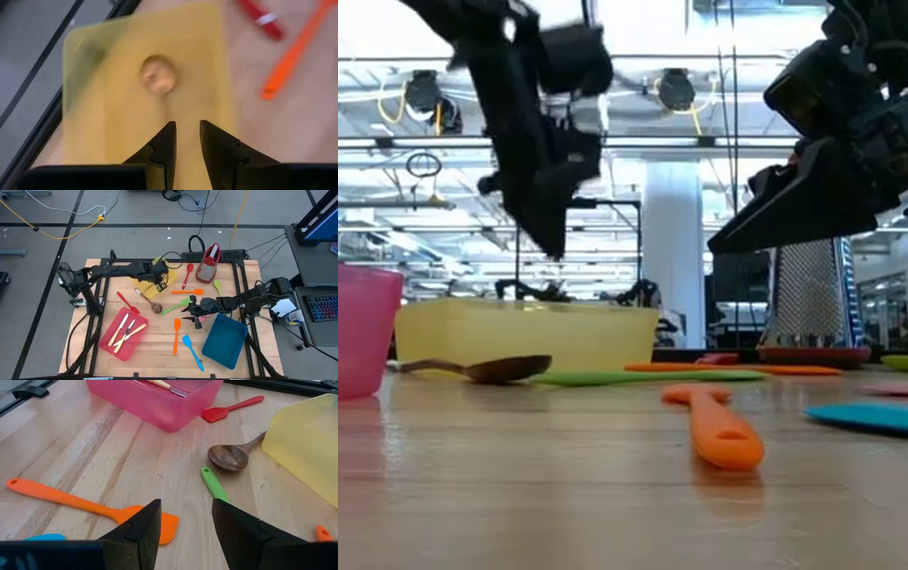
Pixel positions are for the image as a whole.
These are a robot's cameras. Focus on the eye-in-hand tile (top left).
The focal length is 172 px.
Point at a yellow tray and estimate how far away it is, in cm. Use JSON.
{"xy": [117, 105], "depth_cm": 25.7}
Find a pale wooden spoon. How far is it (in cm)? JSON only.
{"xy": [157, 76], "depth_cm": 24.1}
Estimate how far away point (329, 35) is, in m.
0.202
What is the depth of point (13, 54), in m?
1.449
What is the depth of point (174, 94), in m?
0.238
